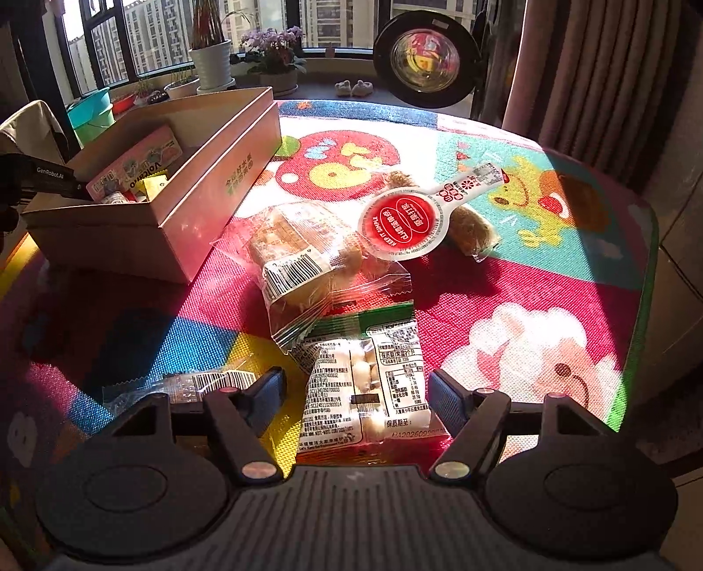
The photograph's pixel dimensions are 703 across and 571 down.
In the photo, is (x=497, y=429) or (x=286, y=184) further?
(x=286, y=184)

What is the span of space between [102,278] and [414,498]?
274mm

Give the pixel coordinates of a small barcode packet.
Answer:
(207,382)

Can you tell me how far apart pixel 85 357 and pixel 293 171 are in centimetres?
23.5

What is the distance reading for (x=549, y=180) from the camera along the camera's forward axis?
11.01 inches

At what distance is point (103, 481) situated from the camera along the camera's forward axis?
0.041 meters

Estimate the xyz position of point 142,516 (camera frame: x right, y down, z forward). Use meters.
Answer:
(-0.036, 0.037, 0.036)

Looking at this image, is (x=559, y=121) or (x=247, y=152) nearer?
(x=247, y=152)

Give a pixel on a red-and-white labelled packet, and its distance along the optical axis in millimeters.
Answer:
[409,220], 208 millimeters

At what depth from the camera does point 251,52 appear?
77.77 inches

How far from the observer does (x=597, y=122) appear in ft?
1.298

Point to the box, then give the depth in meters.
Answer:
(211, 193), 0.201 meters

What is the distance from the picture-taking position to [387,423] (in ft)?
0.382

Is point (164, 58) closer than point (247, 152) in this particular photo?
No

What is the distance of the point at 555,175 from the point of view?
285 mm

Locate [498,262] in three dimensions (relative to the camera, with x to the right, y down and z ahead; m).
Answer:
(0.101, -0.024, 0.217)

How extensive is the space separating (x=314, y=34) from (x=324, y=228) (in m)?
2.601

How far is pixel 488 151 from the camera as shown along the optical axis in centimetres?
31.0

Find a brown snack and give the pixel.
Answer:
(470, 229)

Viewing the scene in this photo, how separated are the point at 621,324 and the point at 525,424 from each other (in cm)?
18.2

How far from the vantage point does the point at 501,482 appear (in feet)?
0.162

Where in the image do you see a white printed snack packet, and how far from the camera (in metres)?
(365,387), 0.124 metres
